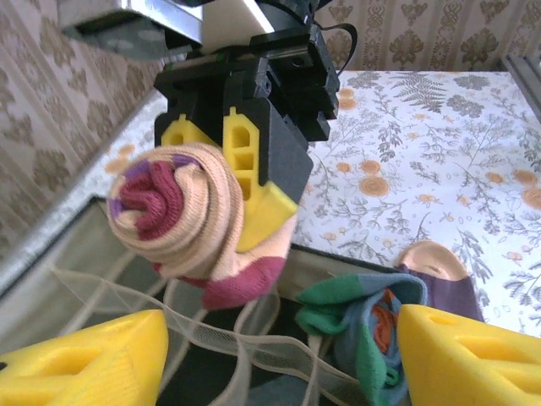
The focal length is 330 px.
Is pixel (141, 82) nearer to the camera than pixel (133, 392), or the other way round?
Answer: Looks like pixel (133, 392).
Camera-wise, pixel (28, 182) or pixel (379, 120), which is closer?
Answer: Closer: pixel (28, 182)
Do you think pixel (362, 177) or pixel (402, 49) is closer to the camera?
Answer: Pixel (362, 177) sits closer.
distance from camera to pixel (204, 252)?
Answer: Approximately 0.130 m.
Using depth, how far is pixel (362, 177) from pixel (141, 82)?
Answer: Roughly 0.533 m in a straight line.
